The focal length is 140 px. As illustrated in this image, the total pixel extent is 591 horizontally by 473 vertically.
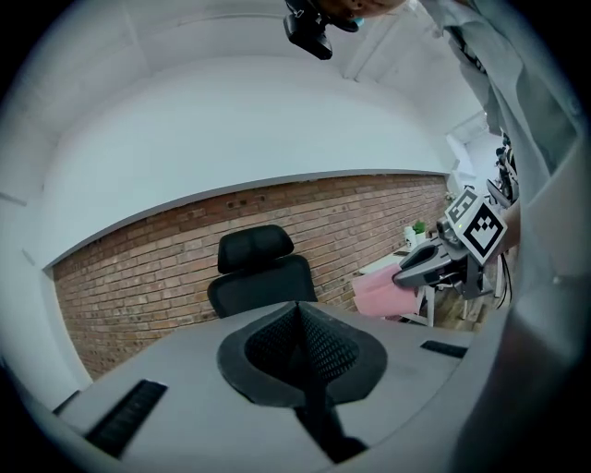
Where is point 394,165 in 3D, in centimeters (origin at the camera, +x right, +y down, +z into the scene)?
(97.0, -66.1, 111.2)

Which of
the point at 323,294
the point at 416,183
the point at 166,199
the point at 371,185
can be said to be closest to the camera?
the point at 166,199

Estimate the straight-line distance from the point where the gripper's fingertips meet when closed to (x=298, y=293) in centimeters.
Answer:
67.5

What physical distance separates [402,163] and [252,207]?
5.033 feet

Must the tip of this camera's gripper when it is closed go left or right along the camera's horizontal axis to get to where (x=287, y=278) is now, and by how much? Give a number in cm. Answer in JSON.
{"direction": "left", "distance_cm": 4.9}

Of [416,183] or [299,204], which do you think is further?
[416,183]

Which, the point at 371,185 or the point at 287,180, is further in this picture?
the point at 371,185

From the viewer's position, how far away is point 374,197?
1114 millimetres

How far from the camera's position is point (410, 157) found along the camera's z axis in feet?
4.027

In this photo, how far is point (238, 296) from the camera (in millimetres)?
627

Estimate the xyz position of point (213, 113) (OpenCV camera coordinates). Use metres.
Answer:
(-0.591, -0.877, 0.738)

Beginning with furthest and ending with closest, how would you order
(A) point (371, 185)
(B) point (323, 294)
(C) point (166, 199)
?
(A) point (371, 185) → (B) point (323, 294) → (C) point (166, 199)

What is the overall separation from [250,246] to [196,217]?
1.471 ft

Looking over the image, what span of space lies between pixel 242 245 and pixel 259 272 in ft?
0.589

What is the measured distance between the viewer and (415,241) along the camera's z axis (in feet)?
2.998

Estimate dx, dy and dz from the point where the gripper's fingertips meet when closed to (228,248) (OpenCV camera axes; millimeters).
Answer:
(-316, 18, 498)

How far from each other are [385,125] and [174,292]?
2405 mm

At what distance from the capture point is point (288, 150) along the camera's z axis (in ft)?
2.727

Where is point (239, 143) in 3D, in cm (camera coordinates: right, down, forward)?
(-34.9, -56.6, 75.6)

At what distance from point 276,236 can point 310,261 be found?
313mm

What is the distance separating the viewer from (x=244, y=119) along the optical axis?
78.4cm

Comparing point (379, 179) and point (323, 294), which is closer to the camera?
point (323, 294)

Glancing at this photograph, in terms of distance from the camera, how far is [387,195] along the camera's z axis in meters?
1.164

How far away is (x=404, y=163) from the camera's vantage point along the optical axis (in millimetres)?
1169

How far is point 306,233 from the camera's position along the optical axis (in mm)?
910

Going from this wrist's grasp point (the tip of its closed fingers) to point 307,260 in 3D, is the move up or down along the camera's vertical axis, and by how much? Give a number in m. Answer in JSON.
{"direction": "down", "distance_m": 0.116}

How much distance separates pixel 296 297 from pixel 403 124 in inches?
94.35
